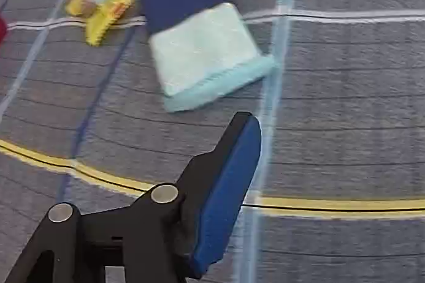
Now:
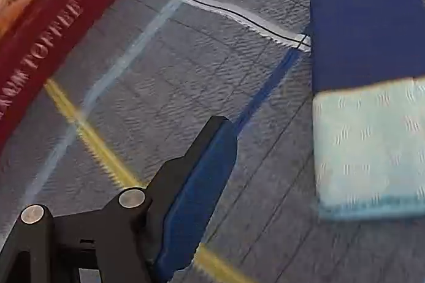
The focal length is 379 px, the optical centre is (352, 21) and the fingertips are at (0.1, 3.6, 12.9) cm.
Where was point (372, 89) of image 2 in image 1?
[185, 23]
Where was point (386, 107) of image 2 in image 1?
[196, 29]
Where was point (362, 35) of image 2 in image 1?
out of view
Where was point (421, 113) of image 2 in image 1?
[219, 26]
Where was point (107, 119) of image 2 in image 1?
[14, 127]
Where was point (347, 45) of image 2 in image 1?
[165, 5]
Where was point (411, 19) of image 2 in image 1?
out of view
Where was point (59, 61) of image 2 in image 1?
out of view
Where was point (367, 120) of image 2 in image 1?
[186, 41]
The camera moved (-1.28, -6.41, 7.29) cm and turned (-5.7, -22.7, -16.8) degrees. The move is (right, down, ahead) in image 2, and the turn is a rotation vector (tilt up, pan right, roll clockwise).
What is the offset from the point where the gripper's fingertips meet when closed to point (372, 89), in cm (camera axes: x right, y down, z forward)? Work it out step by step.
Same point in image 1: (185, 23)
Lens distortion: large, but it mostly cancels out here
With the camera's turn undone = (185, 23) rotated by (5.7, 22.7, 16.8) degrees = (354, -37)
Shift in y = -37 - 89 = -126 px
Pixels from centre = -37 - 21 = -58 px
Depth = (focal length × move down - pixels from centre × move ahead) / shift = (379 × (-6.41) - (-58) × 7.29) / (-126) = (-2429.39 - (-422.82)) / (-126) = -2006.57 / (-126) = 15.9 cm
Right of the camera = (x - centre x) × depth / focal length = (372 - 352) × 15.9 / 379 = 0.8 cm
Down from the camera = (y - centre y) × depth / focal length = (89 - 21) × 15.9 / 379 = 2.9 cm
From the fingertips = (right, down, depth) - fingertips = (0.8, 2.9, 15.9) - (0.1, 3.6, 12.9) = (0.7, -0.7, 3.0) cm
Between the fingers? no
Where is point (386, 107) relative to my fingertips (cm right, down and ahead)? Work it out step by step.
Same point in image 1: (196, 29)
Lens distortion: large, but it mostly cancels out here
With the camera's turn undone = (196, 29) rotated by (5.7, 22.7, 16.8) degrees = (361, -29)
Shift in y = -29 - 107 = -136 px
Pixels from centre = -29 - 21 = -50 px
Depth = (focal length × move down - pixels from centre × move ahead) / shift = (379 × (-6.41) - (-50) × 7.29) / (-136) = (-2429.39 - (-364.5)) / (-136) = -2064.89 / (-136) = 15.2 cm
Right of the camera = (x - centre x) × depth / focal length = (386 - 352) × 15.2 / 379 = 1.4 cm
Down from the camera = (y - centre y) × depth / focal length = (107 - 21) × 15.2 / 379 = 3.4 cm
From the fingertips = (right, down, depth) - fingertips = (1.4, 3.4, 15.2) - (0.1, 3.6, 12.9) = (1.3, -0.2, 2.3) cm
Between the fingers? no
